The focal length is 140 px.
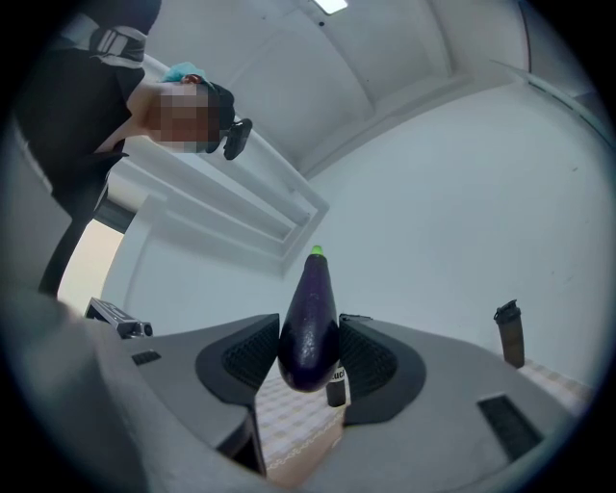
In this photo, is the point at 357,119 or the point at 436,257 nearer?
the point at 436,257

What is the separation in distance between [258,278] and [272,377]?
25.82 inches

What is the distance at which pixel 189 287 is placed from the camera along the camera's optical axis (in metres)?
0.617

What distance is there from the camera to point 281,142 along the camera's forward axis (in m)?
1.746

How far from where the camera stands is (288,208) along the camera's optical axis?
3.527 ft

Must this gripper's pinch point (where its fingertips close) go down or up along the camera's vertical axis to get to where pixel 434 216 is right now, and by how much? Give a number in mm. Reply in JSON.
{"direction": "up", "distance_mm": 203}

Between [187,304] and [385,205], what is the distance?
1.230 meters

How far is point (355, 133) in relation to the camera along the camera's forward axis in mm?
1461

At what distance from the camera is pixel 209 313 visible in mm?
643

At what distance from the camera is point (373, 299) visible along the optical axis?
677 millimetres

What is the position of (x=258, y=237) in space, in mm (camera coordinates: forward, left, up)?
(1150, 416, 63)

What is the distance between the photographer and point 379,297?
66.4 cm

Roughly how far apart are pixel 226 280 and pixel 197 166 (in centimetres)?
73.8

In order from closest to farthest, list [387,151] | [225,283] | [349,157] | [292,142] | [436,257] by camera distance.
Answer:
1. [436,257]
2. [225,283]
3. [387,151]
4. [349,157]
5. [292,142]

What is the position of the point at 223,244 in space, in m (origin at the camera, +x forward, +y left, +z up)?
(0.883, 0.566, 0.006)

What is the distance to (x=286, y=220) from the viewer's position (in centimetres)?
129.9

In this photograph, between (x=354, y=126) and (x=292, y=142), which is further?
(x=292, y=142)

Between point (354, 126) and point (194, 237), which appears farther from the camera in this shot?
point (354, 126)

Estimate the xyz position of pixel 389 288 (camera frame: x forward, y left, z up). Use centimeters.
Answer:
(65.0, -39.4, -21.4)

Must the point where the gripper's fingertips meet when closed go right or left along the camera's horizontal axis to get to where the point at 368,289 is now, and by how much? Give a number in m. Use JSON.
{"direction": "right", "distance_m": 0.315}

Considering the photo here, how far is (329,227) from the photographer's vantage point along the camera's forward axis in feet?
3.402

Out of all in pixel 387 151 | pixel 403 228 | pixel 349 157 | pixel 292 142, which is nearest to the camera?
pixel 403 228

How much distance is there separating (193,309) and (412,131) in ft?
6.184

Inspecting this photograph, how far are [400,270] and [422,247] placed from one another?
15.3 centimetres

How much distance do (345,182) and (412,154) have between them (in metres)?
0.544

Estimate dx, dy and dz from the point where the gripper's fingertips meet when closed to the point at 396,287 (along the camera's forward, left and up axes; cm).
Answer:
(52.5, -42.7, -15.3)

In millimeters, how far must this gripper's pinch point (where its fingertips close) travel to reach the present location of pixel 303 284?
33
